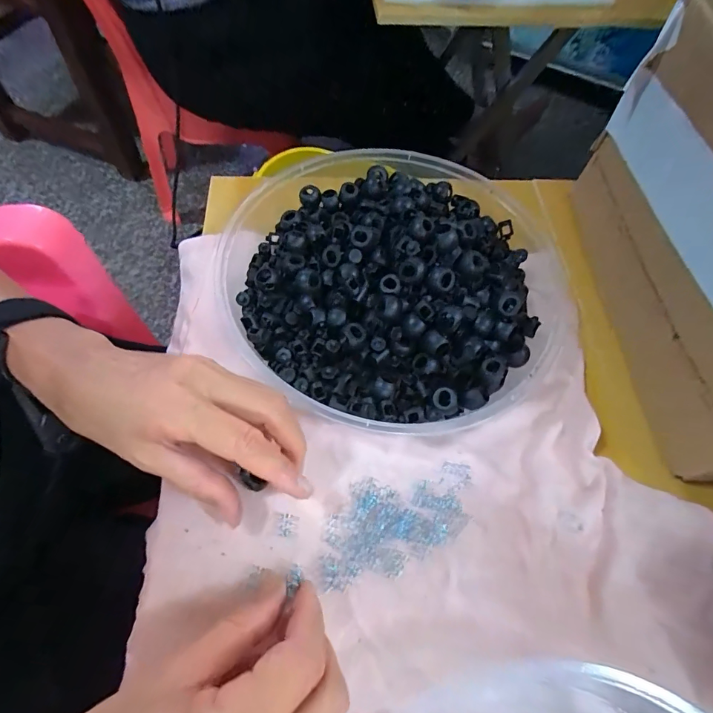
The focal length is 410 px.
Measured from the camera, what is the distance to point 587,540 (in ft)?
0.796

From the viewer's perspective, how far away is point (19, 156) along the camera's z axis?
39.36 inches

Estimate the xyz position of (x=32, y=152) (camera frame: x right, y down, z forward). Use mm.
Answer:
(-808, -507, 1004)

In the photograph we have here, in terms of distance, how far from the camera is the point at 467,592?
225 mm

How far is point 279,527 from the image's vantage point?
0.233m

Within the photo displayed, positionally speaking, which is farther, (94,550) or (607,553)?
(94,550)

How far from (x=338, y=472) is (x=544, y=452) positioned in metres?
0.132

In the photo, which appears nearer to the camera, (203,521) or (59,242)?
(203,521)

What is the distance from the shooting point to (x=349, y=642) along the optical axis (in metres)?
0.207

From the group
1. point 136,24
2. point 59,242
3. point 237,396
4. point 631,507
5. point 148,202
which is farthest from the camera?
point 148,202

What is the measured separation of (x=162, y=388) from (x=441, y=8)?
59.3 cm

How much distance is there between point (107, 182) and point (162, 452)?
1097 mm

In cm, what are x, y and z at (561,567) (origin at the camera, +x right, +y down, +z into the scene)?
(11.5, 12.0, 23.5)

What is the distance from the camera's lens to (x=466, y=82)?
1.000 metres

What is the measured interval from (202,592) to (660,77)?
42.5 cm

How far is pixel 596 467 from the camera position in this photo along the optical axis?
25.8 centimetres

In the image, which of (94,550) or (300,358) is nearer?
(300,358)

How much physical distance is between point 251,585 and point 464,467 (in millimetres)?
139

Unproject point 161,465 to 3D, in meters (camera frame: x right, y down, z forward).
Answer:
(-0.102, 0.057, 0.210)

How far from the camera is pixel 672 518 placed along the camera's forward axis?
247 millimetres

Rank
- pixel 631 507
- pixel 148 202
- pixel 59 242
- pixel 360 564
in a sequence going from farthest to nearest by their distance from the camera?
pixel 148 202 → pixel 59 242 → pixel 631 507 → pixel 360 564

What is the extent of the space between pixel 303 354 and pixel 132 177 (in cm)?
111.0

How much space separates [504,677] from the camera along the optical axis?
20.5 cm
